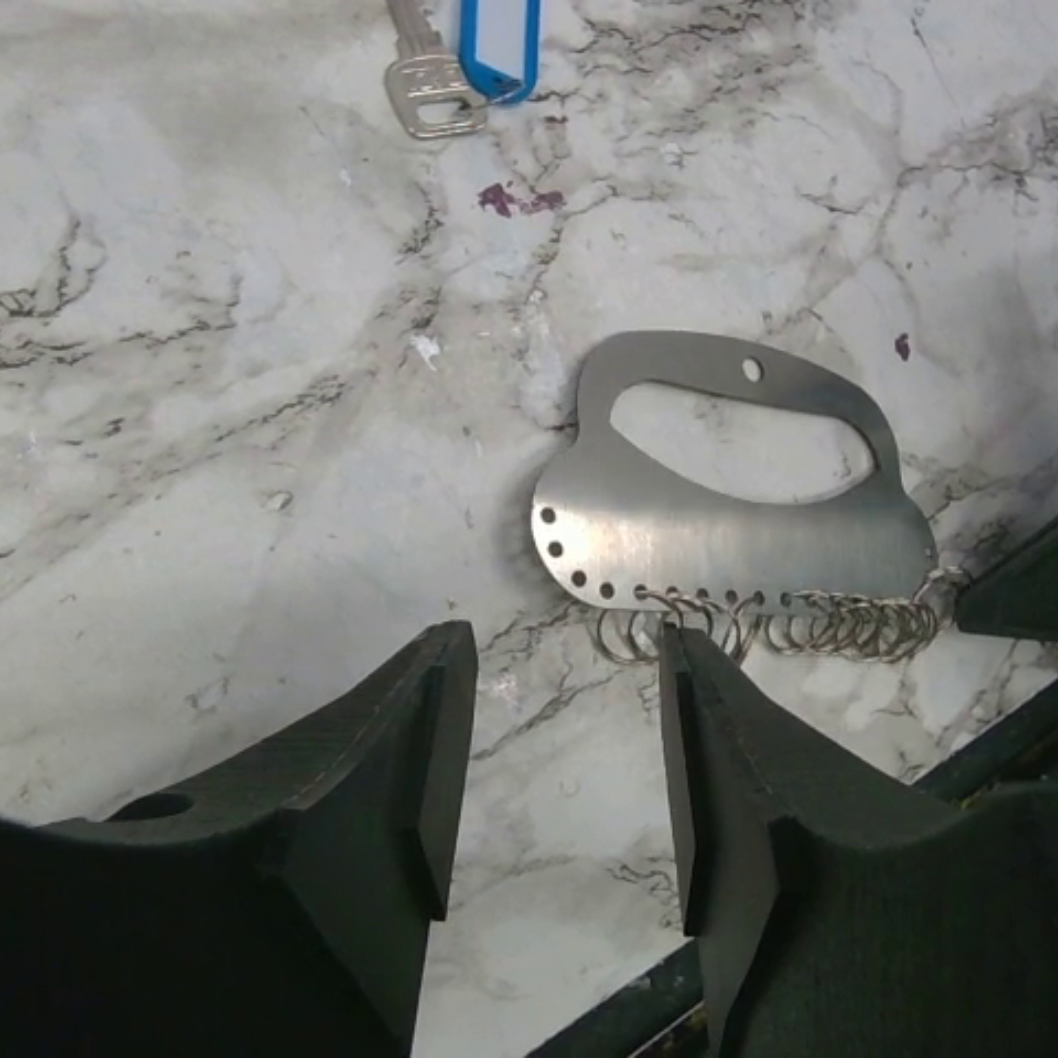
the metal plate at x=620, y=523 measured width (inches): 3.1
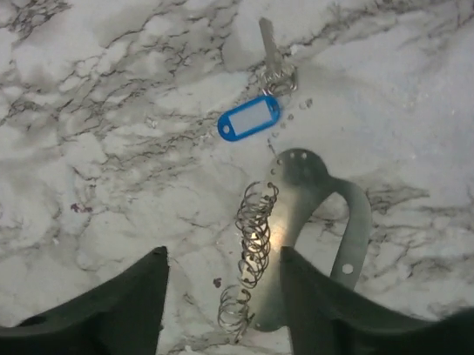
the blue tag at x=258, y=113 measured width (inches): 0.8
